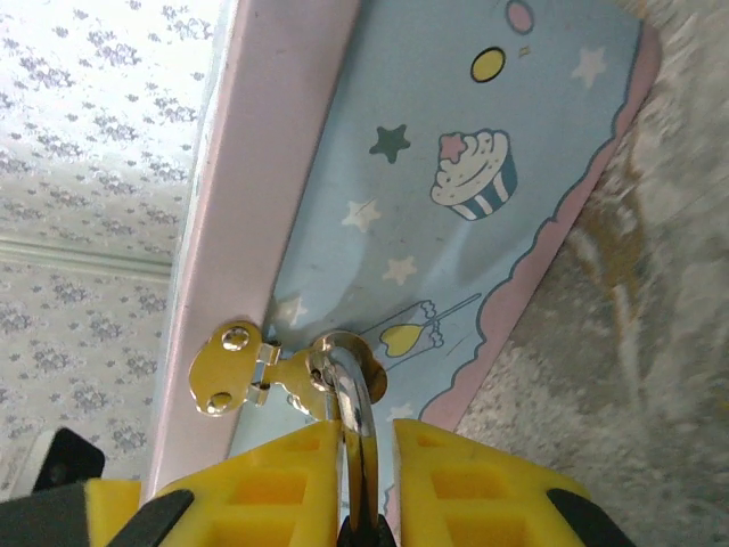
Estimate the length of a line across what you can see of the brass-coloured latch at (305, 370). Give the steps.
Real span ≈ 3.9 cm
Opposite edges: (192, 367), (385, 373)
Span in the image = √((385 − 192)² + (373 − 367)²) = 193 px
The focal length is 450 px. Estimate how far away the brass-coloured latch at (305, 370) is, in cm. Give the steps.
Depth = focal length × real span / span in the image = 450 × 3.9 / 193 = 9.1 cm
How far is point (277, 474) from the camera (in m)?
0.071
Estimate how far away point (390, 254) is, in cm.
8.7
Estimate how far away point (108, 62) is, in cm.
44.2
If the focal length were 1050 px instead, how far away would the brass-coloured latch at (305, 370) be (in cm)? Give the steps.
Depth = focal length × real span / span in the image = 1050 × 3.9 / 193 = 21.2 cm
